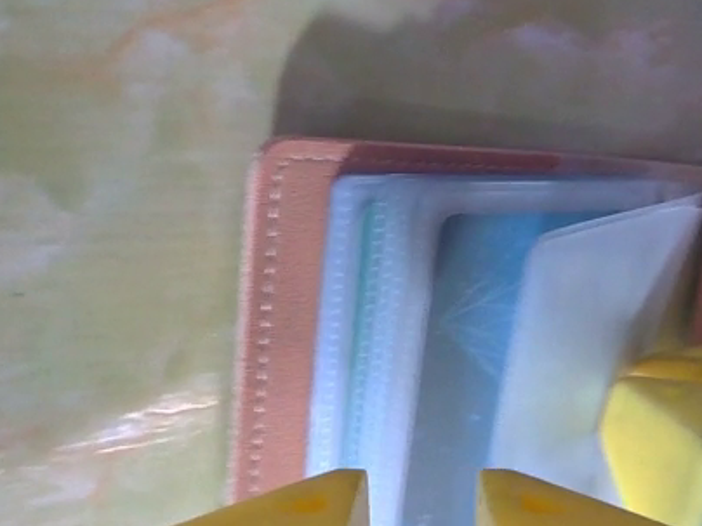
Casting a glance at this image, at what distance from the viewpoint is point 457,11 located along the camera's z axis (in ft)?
0.370

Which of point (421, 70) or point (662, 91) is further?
point (662, 91)

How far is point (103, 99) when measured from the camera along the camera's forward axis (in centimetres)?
9.6

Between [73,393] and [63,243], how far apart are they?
2.3 cm

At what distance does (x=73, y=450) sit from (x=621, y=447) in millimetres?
98

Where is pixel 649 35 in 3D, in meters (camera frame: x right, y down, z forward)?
(0.060, -0.046, 0.131)

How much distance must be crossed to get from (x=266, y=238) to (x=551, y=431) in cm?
7.0

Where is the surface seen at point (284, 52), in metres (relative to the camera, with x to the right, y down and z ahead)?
(-0.010, -0.032, 0.103)

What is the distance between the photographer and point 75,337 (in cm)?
10.4

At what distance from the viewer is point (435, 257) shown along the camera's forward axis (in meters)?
0.109

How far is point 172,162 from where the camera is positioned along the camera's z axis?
102 mm

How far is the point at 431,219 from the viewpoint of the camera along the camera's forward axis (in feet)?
0.349

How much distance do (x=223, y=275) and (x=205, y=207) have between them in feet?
0.037

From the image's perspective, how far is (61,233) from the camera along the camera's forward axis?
99mm

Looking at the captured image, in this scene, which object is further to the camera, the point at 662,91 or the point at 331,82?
the point at 662,91

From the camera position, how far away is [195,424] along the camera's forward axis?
115 mm

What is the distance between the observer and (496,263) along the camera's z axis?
11.4 cm

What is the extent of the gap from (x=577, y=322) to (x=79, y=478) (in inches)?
3.54

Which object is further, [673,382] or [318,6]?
[673,382]

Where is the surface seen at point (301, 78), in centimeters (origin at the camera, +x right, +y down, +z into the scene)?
(-0.7, -2.8, 10.6)

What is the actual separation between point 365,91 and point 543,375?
0.204ft
